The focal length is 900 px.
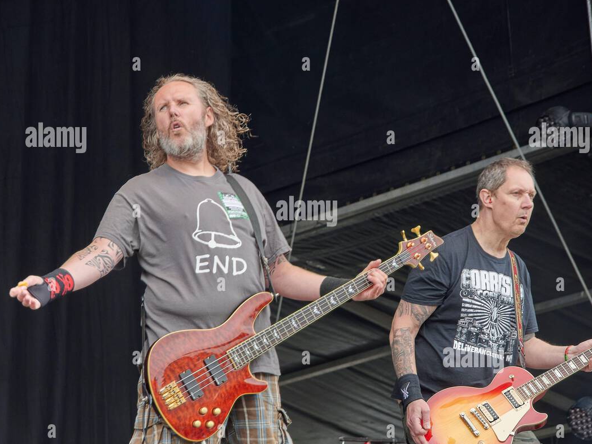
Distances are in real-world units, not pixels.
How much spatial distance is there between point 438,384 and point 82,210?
2.51 m

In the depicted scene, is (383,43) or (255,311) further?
(383,43)

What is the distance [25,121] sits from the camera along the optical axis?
17.6 feet

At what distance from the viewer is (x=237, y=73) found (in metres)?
7.37

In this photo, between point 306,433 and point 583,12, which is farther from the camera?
point 306,433

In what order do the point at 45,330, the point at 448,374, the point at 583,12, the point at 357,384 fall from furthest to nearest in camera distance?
1. the point at 357,384
2. the point at 583,12
3. the point at 45,330
4. the point at 448,374

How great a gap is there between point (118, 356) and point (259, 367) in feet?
7.18

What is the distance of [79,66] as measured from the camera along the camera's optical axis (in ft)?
18.2

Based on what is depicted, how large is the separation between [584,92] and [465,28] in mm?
1034

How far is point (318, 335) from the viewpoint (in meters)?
8.07

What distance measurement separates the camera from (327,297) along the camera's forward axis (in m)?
3.48

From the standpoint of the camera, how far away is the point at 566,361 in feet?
13.6

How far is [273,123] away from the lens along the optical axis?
7225 millimetres

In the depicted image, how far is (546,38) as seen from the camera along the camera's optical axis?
6265 millimetres

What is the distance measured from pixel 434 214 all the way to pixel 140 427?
4.13 m

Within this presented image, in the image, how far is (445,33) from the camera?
6720mm

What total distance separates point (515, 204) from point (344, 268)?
3.44 m

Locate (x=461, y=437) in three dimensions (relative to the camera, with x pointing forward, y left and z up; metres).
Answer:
(3.91, -0.73, -0.94)

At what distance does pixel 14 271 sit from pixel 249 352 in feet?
7.83

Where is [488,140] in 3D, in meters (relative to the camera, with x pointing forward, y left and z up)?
(6.36, -1.37, 0.57)

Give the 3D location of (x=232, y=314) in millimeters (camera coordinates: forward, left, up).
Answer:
(3292, 233, -341)

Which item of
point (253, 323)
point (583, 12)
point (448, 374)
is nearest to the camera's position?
point (253, 323)
